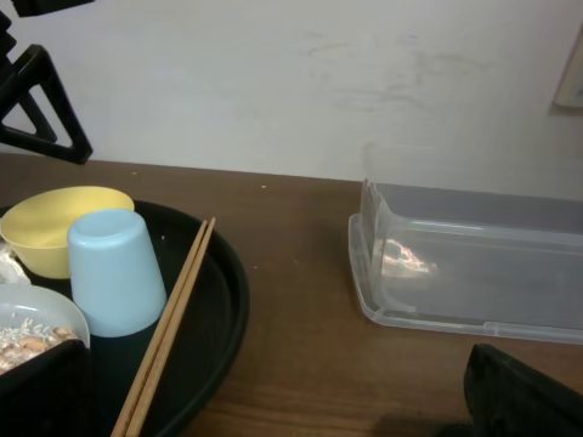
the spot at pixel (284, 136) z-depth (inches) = 23
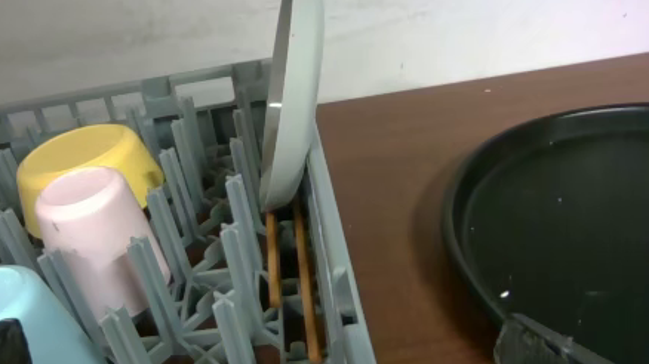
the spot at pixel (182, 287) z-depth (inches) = 13
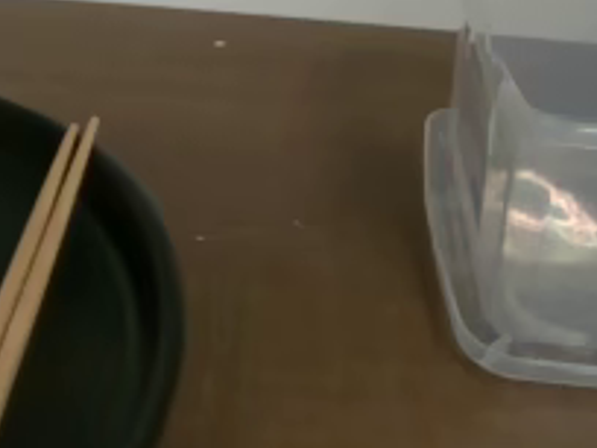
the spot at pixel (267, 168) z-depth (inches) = 18
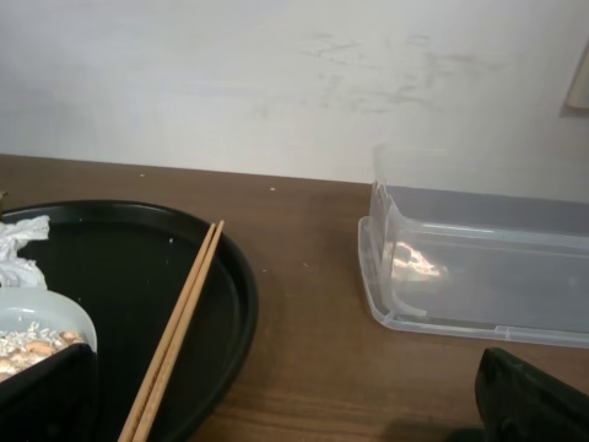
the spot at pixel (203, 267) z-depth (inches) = 15
